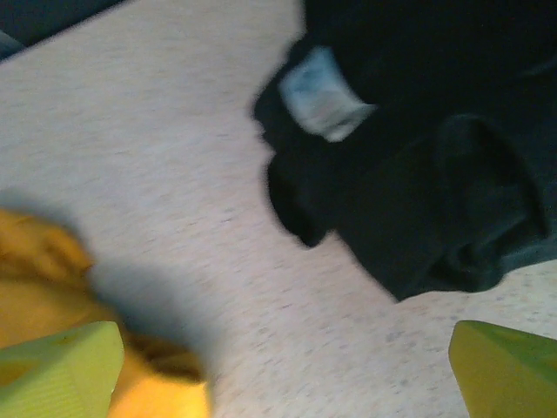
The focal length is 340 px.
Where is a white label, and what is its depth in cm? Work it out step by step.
Location: (319, 99)
Edge pixels: (297, 66), (351, 131)
Span in the image = sqrt((351 - 297)^2 + (131 - 66)^2) = 85 px
Real span ≈ 4.3 cm
Distance = focal length * real span / span in the image = 340 * 4.3 / 85 = 17.2 cm
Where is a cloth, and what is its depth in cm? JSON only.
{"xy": [47, 298], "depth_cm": 28.8}
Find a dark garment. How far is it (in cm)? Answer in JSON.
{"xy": [438, 192], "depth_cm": 16.0}
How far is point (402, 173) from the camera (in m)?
0.166
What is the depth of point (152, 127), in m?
0.331
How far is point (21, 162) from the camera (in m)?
0.376
